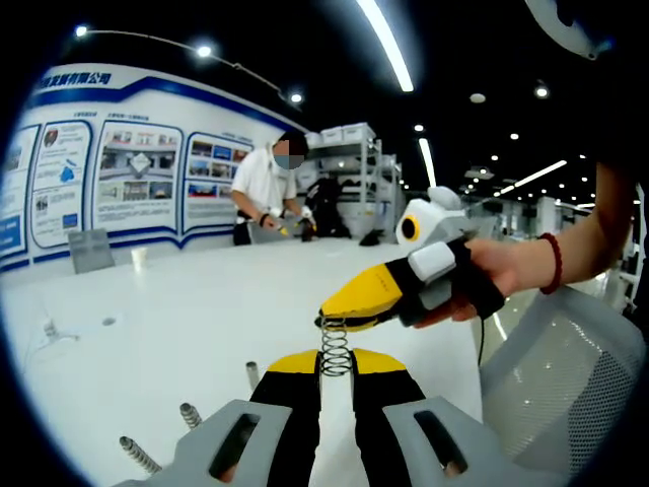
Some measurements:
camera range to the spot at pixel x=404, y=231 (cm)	22
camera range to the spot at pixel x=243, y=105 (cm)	218
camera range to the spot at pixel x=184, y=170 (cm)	175
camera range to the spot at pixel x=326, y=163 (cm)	365
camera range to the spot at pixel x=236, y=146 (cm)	227
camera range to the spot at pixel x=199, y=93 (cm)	160
